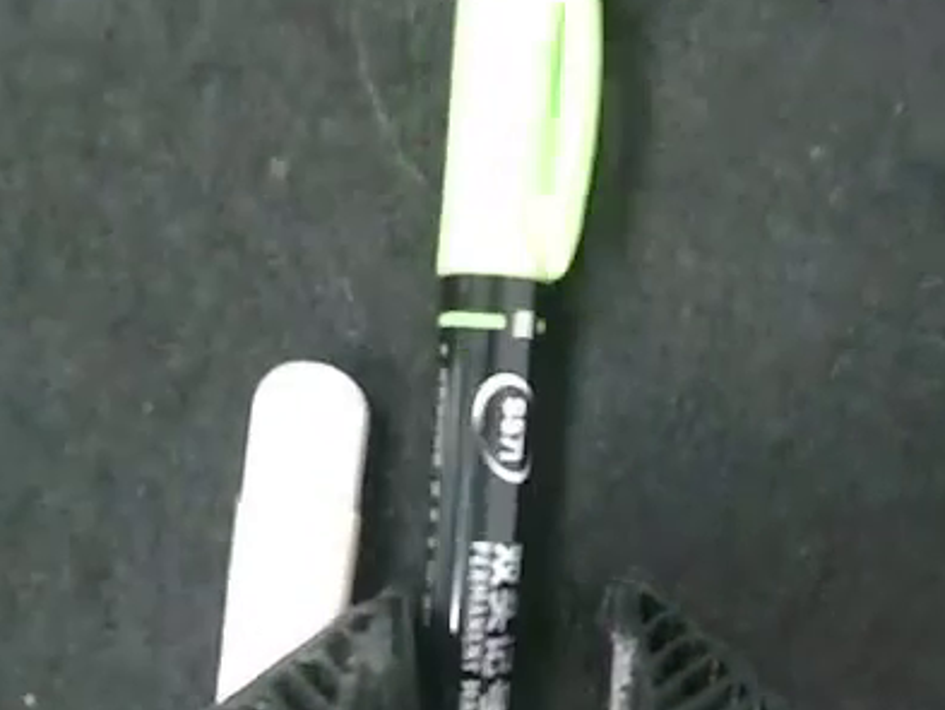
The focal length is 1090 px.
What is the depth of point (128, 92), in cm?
12.1
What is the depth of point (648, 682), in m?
0.11
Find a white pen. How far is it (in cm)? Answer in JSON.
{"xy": [292, 530], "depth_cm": 11.9}
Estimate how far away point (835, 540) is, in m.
0.12
